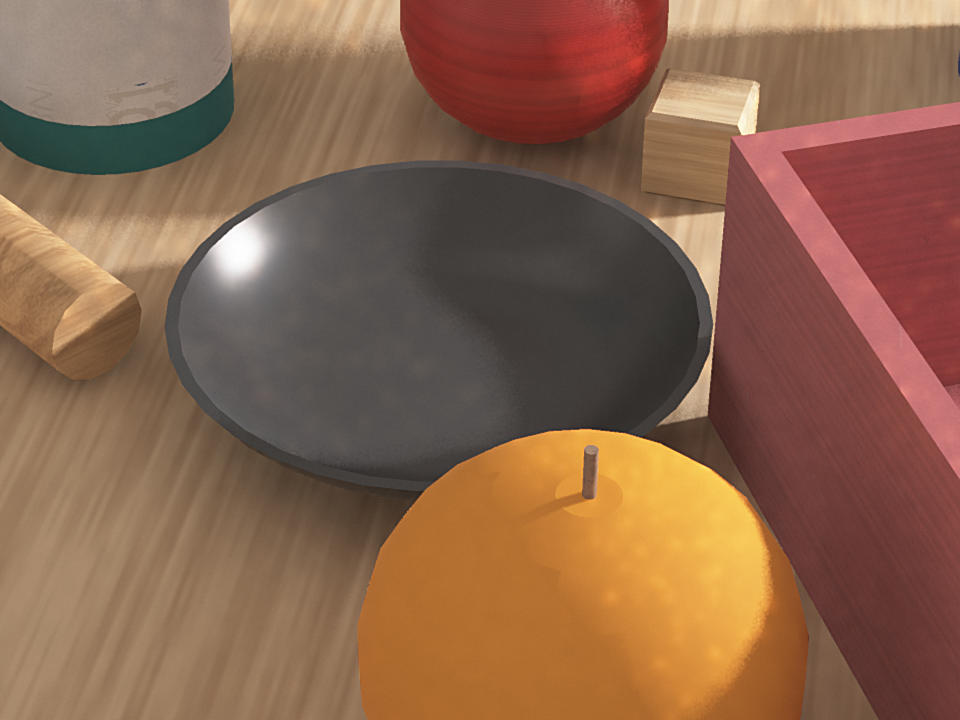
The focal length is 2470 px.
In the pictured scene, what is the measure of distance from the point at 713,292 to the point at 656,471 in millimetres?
170

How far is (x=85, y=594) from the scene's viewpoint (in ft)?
1.68

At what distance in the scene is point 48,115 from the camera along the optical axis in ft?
2.05

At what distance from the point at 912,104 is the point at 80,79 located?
0.22 metres

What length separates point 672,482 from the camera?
430 millimetres

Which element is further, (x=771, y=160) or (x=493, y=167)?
(x=493, y=167)

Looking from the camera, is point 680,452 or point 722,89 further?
point 722,89

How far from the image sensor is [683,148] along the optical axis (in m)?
0.62

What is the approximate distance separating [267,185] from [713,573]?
24.7cm

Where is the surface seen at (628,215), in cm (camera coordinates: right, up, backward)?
(3.5, 3.4, -58.2)

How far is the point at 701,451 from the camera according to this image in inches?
21.64

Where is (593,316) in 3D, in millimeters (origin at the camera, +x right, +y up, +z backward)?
(27, 10, -577)

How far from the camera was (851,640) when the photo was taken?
1.618 ft

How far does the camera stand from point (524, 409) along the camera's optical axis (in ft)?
1.82

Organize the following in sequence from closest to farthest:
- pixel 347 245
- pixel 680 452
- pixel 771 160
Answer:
pixel 771 160
pixel 680 452
pixel 347 245

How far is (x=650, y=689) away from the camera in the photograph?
40.8cm

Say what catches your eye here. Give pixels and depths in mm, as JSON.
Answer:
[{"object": "block", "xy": [695, 133], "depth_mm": 613}]

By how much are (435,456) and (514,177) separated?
86 millimetres
